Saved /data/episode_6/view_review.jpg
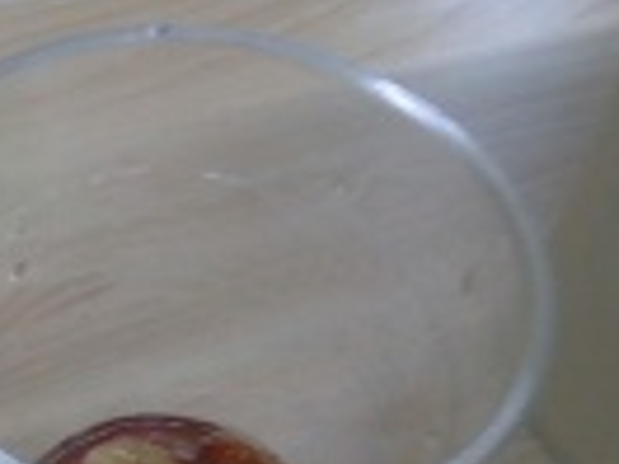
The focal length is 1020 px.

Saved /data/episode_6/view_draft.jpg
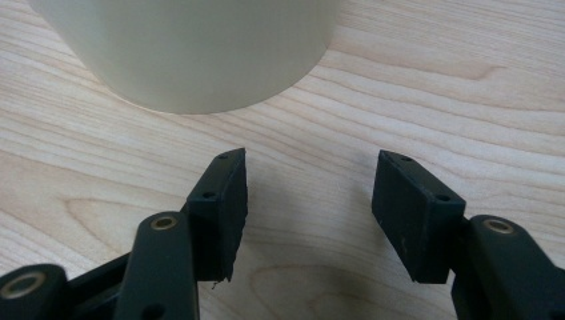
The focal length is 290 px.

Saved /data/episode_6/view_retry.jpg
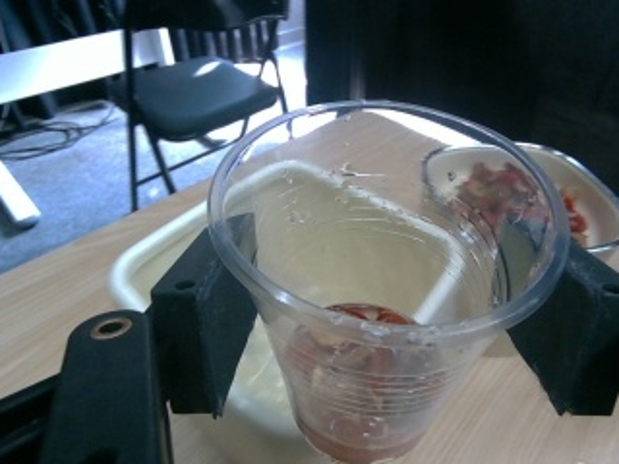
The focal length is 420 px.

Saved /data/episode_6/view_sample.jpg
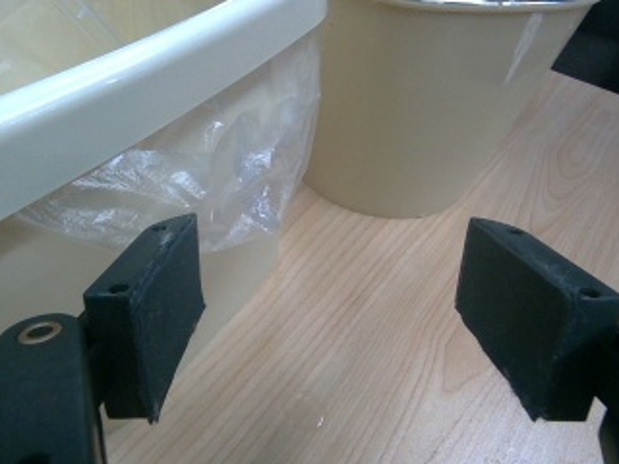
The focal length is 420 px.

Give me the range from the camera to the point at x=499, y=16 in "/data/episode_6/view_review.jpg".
31.8 cm
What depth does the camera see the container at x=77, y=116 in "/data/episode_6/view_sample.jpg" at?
7.6 cm
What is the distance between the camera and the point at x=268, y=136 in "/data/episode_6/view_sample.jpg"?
12.6 cm
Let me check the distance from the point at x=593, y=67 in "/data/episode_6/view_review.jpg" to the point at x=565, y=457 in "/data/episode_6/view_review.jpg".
14.0 cm
